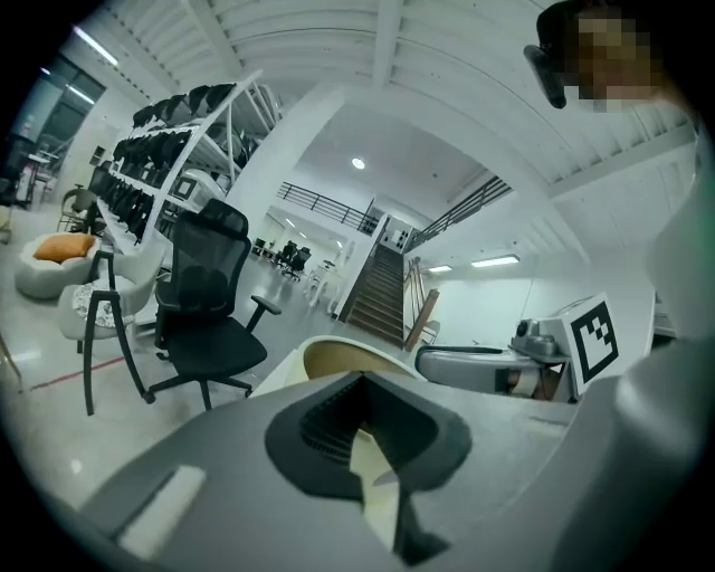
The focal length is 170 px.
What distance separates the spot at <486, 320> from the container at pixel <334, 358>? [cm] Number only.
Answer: 354.3
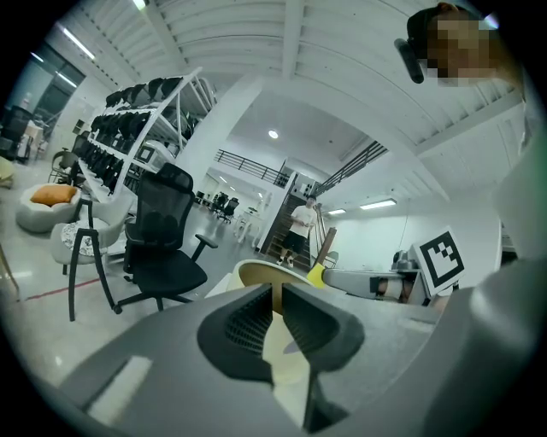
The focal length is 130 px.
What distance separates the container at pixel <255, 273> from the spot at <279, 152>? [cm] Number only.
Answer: 713.6
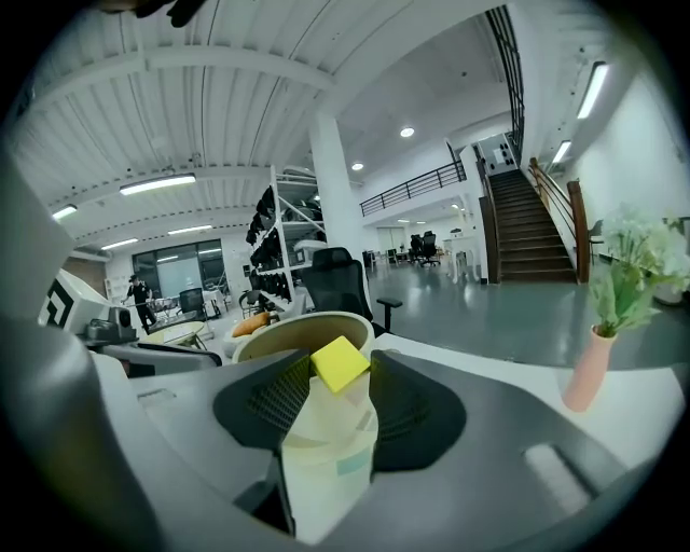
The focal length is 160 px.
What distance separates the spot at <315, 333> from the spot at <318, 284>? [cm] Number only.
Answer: 101.9
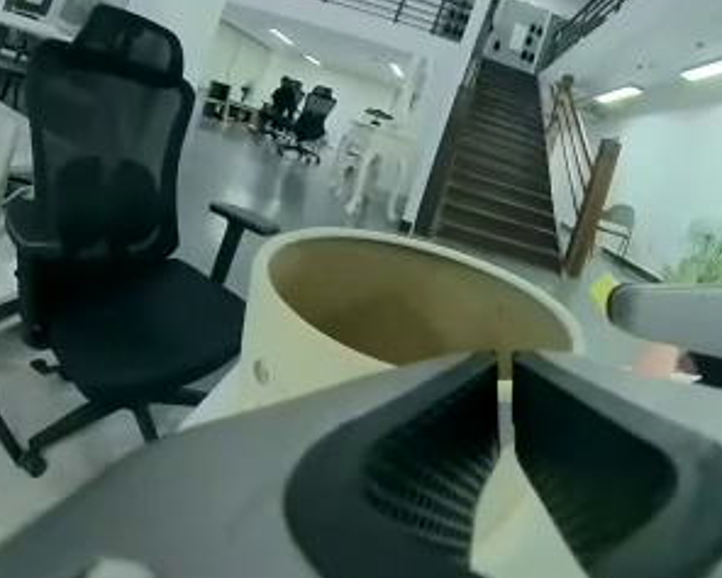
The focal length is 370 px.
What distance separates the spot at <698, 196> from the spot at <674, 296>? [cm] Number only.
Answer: 371.7
